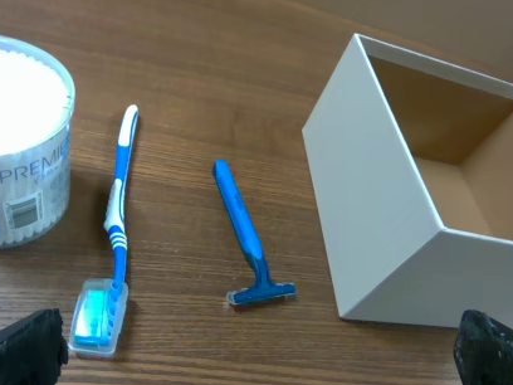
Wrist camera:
the box near (478, 220) side-to-side offset from the gripper axis (centimeters; count right as positive) = +20.6
TCP approach distance the box near (478, 220) (centimeters) = 26.2
fingertips to the blue razor near (265, 291) along approach axis (centimeters) = 12.6
finger-to-blue-and-white toothbrush near (101, 310) gap (centimeters) = 14.3
